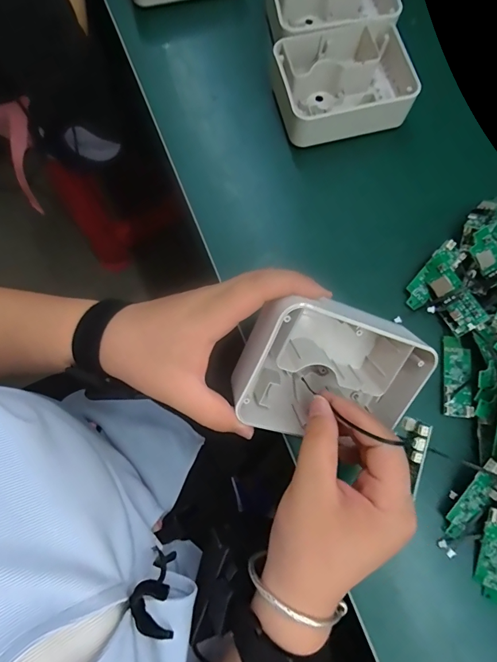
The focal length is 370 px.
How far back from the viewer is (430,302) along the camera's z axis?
1.119 feet

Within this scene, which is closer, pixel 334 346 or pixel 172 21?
pixel 334 346

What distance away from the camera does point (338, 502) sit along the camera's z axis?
21.8 centimetres

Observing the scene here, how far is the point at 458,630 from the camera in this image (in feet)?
0.966

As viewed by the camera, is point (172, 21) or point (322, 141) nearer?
point (322, 141)

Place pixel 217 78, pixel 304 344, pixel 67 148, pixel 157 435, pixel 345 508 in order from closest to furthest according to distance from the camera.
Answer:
pixel 345 508 < pixel 304 344 < pixel 157 435 < pixel 217 78 < pixel 67 148

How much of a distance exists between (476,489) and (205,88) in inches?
18.63

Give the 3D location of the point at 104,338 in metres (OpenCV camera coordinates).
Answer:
(-0.100, 0.005, 0.260)

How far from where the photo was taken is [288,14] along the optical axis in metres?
0.398

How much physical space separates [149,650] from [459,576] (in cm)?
24.3

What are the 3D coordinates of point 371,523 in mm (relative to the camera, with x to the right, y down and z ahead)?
(69, 108, 211)

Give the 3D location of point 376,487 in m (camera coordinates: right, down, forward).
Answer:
(0.075, 0.091, 0.218)

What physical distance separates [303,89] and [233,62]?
103 mm

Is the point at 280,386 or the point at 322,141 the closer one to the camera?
the point at 280,386

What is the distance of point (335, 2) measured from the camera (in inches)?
15.64

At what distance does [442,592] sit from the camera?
11.76 inches

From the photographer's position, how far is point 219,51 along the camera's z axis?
430mm

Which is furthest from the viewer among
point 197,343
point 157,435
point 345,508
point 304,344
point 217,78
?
point 217,78

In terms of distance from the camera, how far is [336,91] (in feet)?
1.265

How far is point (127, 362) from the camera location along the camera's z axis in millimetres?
255

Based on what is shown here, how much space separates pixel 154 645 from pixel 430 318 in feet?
1.065

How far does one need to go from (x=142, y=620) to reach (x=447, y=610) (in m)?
0.242

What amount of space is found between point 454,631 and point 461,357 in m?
0.219
